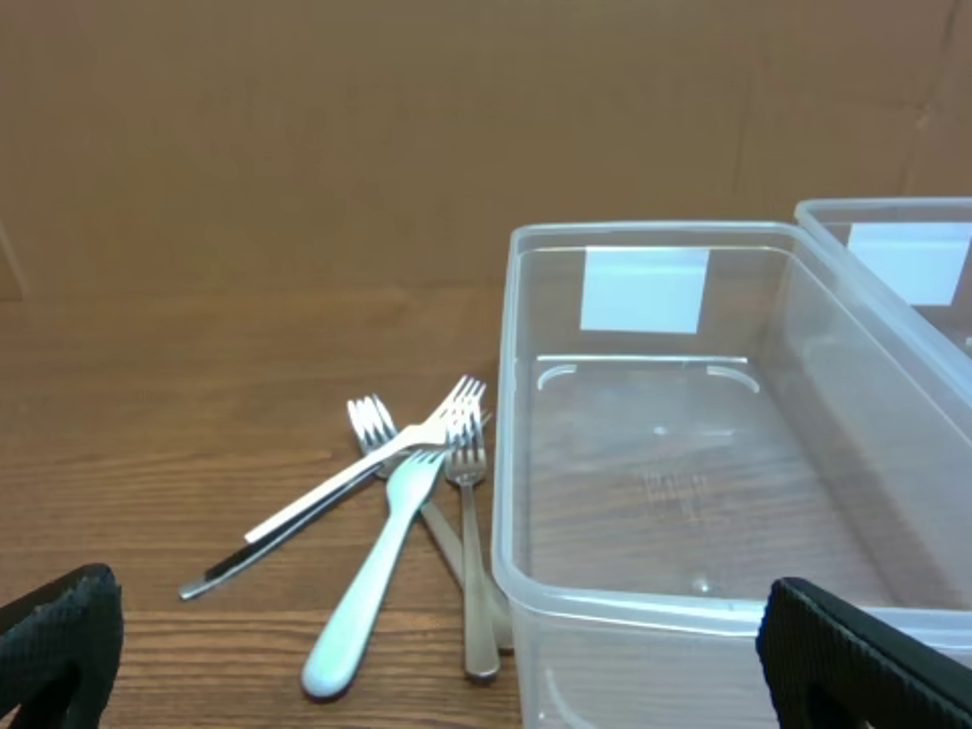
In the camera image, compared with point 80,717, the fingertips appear higher.
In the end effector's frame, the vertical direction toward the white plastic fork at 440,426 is down.
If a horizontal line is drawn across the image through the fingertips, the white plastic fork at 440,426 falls above it.
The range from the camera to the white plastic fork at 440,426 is 41.3 cm.
